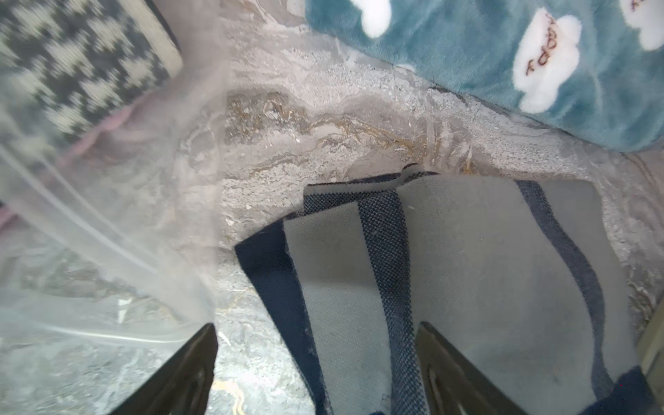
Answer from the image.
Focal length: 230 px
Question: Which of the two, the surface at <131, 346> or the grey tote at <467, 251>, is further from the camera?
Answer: Between the surface at <131, 346> and the grey tote at <467, 251>, the one lying at greater depth is the surface at <131, 346>.

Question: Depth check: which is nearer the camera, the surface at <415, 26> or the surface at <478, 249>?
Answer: Looking at the surface at <415, 26> and the surface at <478, 249>, what sits nearer the lens is the surface at <478, 249>.

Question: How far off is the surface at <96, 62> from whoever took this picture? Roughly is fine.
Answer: The depth of the surface at <96, 62> is 0.15 m.

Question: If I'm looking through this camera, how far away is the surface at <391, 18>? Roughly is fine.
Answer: The surface at <391, 18> appears at a camera distance of 0.18 m.

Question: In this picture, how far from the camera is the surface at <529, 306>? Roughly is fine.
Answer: Seen from the camera, the surface at <529, 306> lies at a depth of 0.14 m.

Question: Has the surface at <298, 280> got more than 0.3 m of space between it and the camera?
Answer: No.

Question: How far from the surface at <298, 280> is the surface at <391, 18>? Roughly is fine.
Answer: Measured in 3D, the distance from the surface at <391, 18> to the surface at <298, 280> is 0.20 m.

